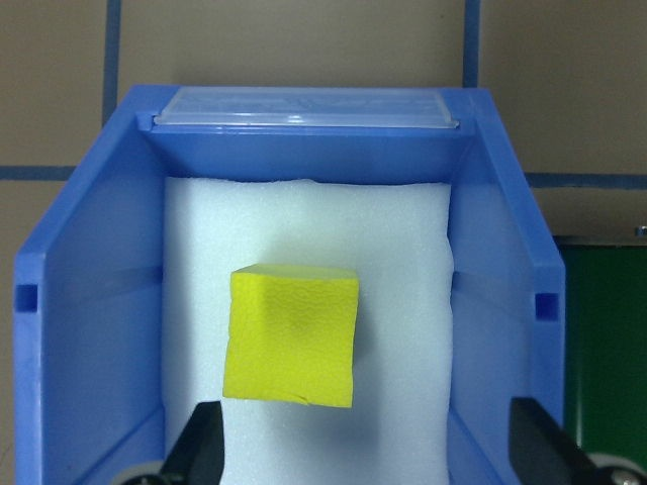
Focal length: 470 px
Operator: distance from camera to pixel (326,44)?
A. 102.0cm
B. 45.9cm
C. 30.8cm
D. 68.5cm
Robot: C. 30.8cm
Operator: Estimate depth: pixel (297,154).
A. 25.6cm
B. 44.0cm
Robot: A. 25.6cm
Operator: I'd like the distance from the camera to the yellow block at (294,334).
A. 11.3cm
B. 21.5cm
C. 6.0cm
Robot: B. 21.5cm
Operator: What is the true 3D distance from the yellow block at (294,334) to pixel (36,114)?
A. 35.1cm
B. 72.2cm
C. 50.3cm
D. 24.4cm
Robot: D. 24.4cm
